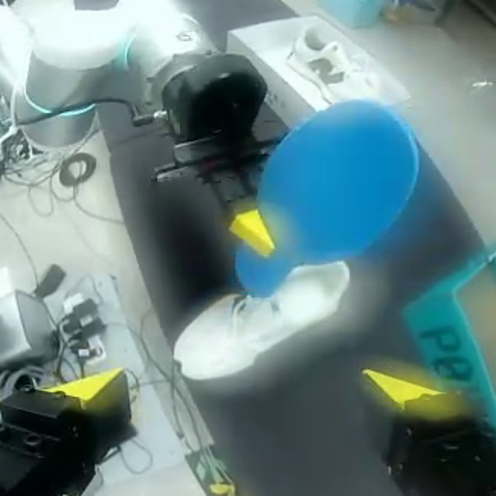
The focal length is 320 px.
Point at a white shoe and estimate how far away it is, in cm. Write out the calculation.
Position in the image: (238, 327)
Endpoints: (180, 366), (345, 264)
Size in pixels = √((345 − 180)² + (366 − 264)²) = 194 px
Actual size ≈ 28.0 cm
Distance from the camera = focal length × actual size ÷ size in pixels = 320 × 28.0 ÷ 194 = 46.2 cm
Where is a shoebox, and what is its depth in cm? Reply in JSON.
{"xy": [293, 98], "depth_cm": 59.1}
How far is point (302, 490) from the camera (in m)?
0.441
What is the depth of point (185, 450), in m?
1.067
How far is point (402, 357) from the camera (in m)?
0.523
